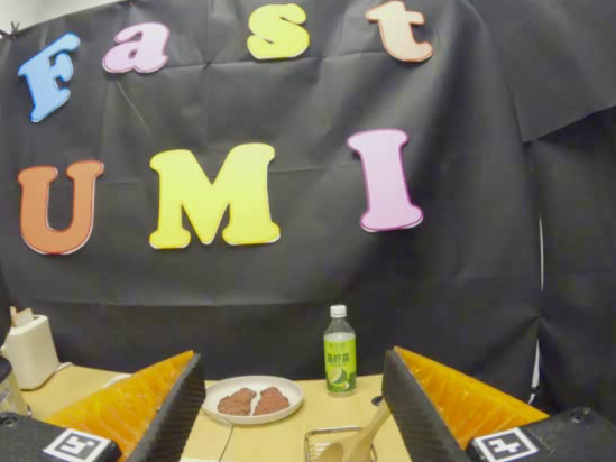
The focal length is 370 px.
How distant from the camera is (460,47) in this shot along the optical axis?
2.966 feet

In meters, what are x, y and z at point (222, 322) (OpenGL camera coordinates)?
(-0.219, -0.272, -0.893)

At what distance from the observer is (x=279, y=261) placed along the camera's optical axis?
917 millimetres

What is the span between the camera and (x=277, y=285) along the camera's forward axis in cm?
90.9

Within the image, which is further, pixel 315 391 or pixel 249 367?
pixel 249 367

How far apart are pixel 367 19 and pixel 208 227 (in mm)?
882

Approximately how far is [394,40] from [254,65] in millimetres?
443

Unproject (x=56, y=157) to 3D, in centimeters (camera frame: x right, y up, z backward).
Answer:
(-77.1, 24.9, -88.5)

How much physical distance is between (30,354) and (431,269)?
1010 millimetres

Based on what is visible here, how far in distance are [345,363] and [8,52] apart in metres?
1.645

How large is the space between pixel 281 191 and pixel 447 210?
0.451 metres

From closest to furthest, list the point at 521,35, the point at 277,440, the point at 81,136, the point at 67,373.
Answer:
the point at 277,440, the point at 67,373, the point at 521,35, the point at 81,136

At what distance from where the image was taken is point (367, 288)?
2.997ft

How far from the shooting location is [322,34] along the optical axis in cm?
95.6

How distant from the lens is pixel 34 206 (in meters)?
0.854

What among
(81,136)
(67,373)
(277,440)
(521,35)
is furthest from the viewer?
(81,136)

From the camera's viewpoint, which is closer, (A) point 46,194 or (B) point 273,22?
(A) point 46,194

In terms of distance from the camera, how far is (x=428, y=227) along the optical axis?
0.922 m

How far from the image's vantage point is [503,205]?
891mm

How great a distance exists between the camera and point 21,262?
0.823m

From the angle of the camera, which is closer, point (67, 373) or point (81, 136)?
point (67, 373)

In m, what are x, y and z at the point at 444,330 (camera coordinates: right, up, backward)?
(0.379, -0.312, -0.909)

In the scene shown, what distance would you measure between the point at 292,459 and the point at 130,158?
0.924 meters
